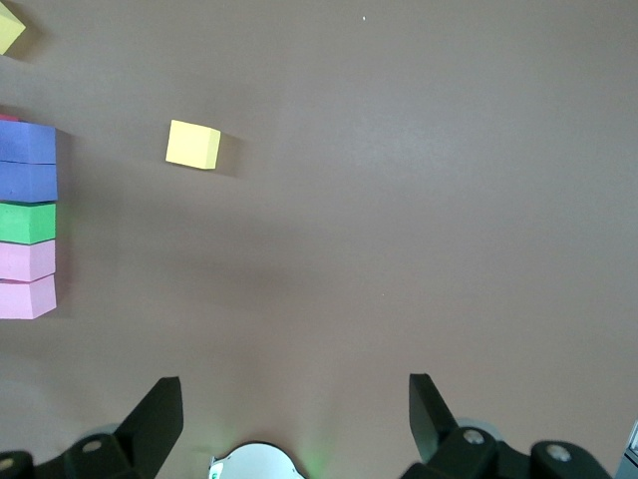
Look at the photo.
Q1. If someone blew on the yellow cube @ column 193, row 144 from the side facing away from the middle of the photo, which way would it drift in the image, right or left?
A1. right

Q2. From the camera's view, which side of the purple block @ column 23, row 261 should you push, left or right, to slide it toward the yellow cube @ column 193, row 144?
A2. left

